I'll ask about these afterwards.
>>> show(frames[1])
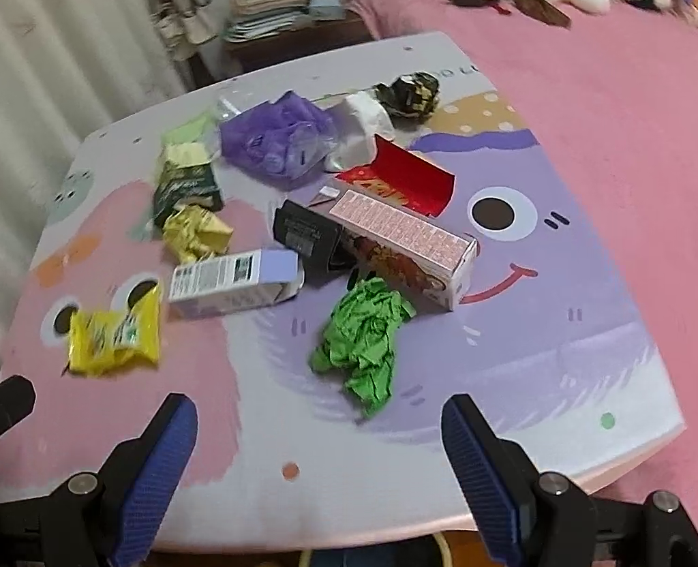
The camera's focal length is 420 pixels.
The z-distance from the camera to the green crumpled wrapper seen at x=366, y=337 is 12.4 inches.
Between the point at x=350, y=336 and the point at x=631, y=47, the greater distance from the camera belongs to the point at x=631, y=47.
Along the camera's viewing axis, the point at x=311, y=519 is 10.6 inches out.
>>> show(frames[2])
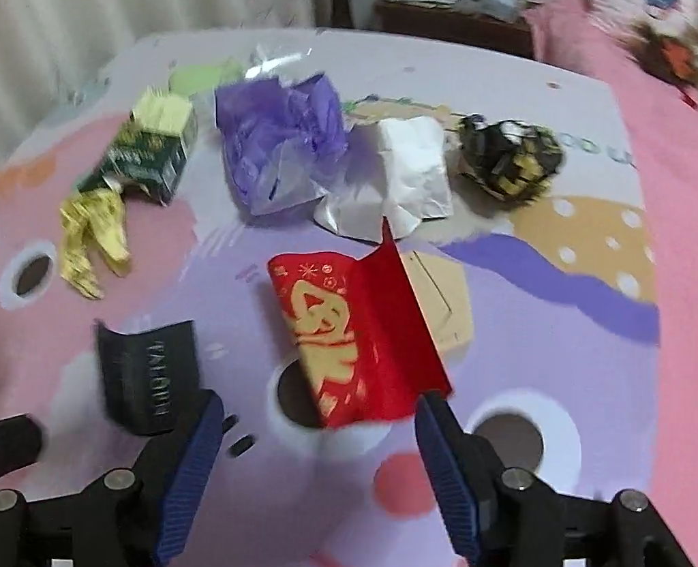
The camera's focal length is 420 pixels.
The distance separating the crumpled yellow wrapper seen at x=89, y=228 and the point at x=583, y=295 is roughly 13.0 inches.
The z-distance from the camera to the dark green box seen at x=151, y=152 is 11.1 inches.
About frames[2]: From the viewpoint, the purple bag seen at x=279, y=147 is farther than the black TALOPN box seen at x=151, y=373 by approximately 1.3 inches.
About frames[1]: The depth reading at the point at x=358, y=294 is 13.2 inches.
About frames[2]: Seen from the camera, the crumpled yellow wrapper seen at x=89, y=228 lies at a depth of 9.8 inches.
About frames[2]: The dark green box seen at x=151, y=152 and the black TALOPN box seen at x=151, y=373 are 6.7 inches apart.
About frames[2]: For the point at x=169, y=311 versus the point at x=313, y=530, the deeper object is the point at x=169, y=311.
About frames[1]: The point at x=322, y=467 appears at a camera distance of 11.5 inches.
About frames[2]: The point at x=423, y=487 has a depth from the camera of 7.2 inches.
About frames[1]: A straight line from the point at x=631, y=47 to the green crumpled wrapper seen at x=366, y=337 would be 45.1 inches long.
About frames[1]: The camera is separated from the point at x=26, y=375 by 14.4 inches.
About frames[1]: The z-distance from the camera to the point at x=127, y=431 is 12.7 inches.
